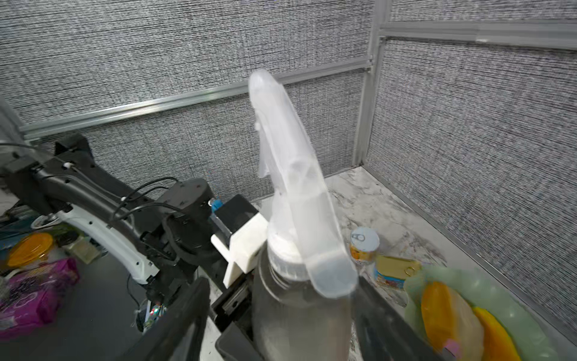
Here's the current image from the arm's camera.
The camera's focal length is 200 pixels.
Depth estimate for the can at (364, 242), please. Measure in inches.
It's 21.0 in away.
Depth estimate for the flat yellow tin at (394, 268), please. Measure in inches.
It's 19.1 in away.
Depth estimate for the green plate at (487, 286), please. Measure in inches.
It's 17.0 in away.
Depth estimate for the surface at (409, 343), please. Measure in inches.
It's 2.3 in away.
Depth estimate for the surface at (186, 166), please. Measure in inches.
It's 27.1 in away.
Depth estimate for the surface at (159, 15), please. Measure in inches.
It's 19.1 in away.
